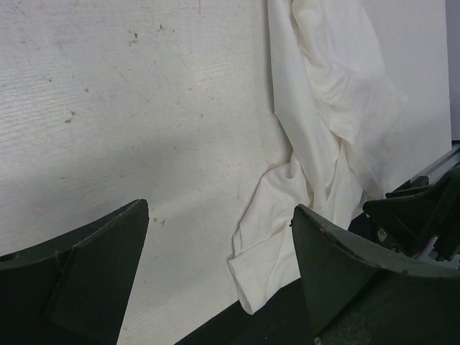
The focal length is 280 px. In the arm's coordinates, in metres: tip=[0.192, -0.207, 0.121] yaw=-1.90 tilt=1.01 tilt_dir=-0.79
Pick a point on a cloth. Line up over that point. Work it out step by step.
Cloth: at (339, 106)
Where the gripper would land: (150, 193)
Offset right in the image ≈ 0.204 m
Offset up in the image ≈ 0.093 m
Image right, in the arm's axes = (cos(yaw), sin(yaw)) = (cos(-1.90), sin(-1.90)) = (-0.323, -0.946)
Image up, in the arm's axes = (-sin(yaw), cos(yaw)) = (0.946, -0.323)
Move = offset right · image right + offset up · image up = 0.204 · (-0.323, -0.946) + 0.093 · (0.946, -0.323) = (0.022, -0.223) m
Target = tip + move = (0.192, -0.207) + (0.022, -0.223) = (0.214, -0.430) m
Distance to move = √(0.022² + (-0.223)²) = 0.224 m
Lined up before the move (within 0.02 m)? 0.224 ≥ 0.02, so no
